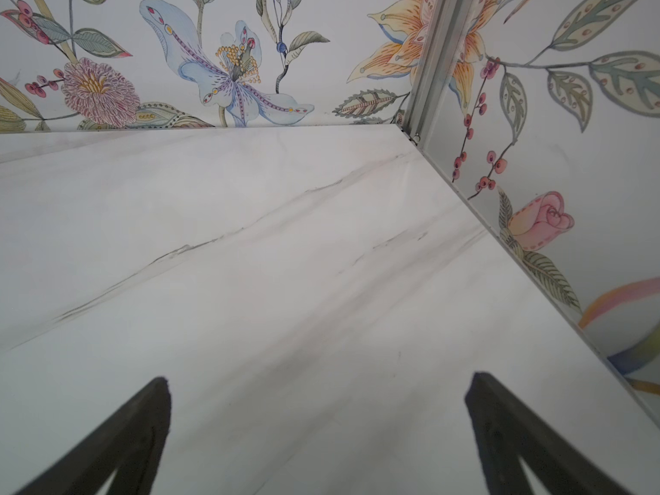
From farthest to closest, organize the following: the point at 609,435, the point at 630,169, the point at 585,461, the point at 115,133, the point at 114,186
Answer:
the point at 115,133 > the point at 114,186 > the point at 630,169 > the point at 609,435 > the point at 585,461

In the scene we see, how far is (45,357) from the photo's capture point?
166mm

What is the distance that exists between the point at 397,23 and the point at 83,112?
0.452 meters

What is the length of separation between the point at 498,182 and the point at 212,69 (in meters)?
0.401

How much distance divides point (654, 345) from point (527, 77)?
0.262 m

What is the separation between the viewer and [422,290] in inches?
9.44

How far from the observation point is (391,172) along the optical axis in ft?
1.170

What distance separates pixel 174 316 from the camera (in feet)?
0.642

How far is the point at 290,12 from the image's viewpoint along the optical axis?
357 mm

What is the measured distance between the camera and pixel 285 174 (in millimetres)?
329

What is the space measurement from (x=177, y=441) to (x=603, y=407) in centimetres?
25.3

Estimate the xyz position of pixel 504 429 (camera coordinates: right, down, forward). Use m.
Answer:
(0.044, 0.043, 0.079)

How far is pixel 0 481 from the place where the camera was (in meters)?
0.130

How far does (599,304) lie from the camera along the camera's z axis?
279 millimetres

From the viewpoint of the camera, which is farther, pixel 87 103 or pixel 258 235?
pixel 87 103

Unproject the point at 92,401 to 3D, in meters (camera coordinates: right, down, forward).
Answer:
(-0.132, 0.080, 0.156)

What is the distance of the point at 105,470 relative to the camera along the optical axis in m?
0.061

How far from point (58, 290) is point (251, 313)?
0.139 m

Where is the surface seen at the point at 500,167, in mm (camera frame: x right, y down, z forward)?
(210, -93, 369)

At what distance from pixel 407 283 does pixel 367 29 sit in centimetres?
34.5

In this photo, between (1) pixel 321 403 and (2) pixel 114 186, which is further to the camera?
(2) pixel 114 186

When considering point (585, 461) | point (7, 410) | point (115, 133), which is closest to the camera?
point (585, 461)
